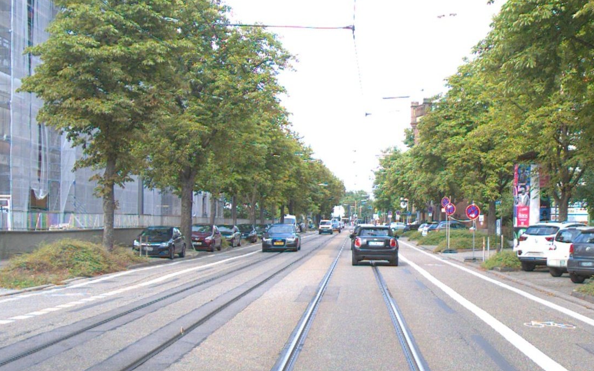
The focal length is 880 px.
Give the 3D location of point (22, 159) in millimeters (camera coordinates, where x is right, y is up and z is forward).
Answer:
(-16486, 1461, 55071)

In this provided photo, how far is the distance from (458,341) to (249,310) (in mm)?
4847

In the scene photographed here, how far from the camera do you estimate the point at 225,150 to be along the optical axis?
159 feet

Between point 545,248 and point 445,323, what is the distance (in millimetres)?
15870

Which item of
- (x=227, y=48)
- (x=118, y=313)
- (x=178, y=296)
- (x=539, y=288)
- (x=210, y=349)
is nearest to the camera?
(x=210, y=349)

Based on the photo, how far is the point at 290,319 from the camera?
14.0m

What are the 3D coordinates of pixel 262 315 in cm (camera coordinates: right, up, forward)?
(-56, -202, 1433)

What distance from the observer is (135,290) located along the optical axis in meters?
20.6

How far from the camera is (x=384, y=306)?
16008mm

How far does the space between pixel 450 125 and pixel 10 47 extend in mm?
26092

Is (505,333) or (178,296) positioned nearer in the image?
(505,333)

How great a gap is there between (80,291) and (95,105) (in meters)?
9.46

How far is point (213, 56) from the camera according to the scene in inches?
1742

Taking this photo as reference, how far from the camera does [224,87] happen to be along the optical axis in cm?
4185

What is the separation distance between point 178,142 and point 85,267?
15.7 m

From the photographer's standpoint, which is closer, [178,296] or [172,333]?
[172,333]

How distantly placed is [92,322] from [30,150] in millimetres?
44996

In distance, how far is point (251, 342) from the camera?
11068mm

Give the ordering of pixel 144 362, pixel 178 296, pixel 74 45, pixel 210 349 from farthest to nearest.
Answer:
pixel 74 45, pixel 178 296, pixel 210 349, pixel 144 362

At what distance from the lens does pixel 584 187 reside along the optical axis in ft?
132

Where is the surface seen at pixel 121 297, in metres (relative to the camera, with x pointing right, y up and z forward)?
(-3.60, -2.22, 18.50)

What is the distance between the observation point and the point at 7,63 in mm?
53717
